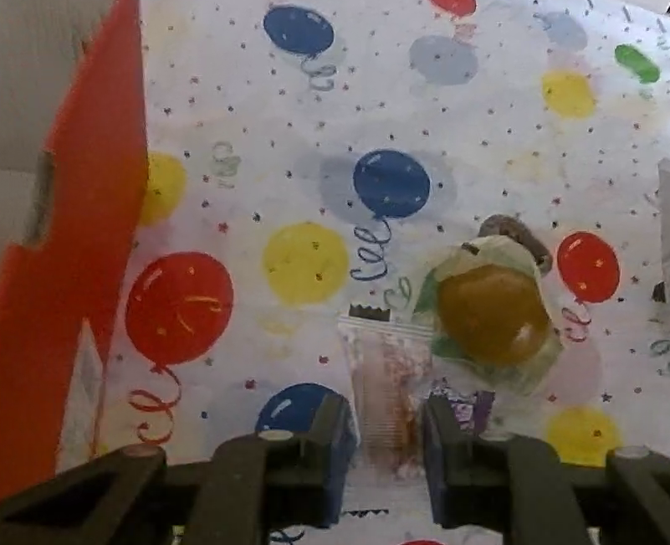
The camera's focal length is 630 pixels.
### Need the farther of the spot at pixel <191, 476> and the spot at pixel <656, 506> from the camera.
Between the spot at pixel <191, 476> and the spot at pixel <656, 506>, the greater distance from the camera belongs to the spot at pixel <191, 476>.

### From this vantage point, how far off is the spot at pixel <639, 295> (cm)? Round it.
The range from the camera to the spot at pixel <639, 295> is 29cm.

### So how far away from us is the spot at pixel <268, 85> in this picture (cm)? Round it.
From the viewpoint of this photo, the spot at pixel <268, 85> is 32cm away.

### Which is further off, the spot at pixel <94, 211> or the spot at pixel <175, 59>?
Of the spot at pixel <94, 211> and the spot at pixel <175, 59>, the camera is farther from the spot at pixel <175, 59>.

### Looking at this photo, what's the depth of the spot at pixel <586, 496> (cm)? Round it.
The distance between the lens and the spot at pixel <586, 496> is 8cm.

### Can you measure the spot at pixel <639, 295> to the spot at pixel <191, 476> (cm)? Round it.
Measured point to point, the spot at pixel <639, 295> and the spot at pixel <191, 476> are 26cm apart.

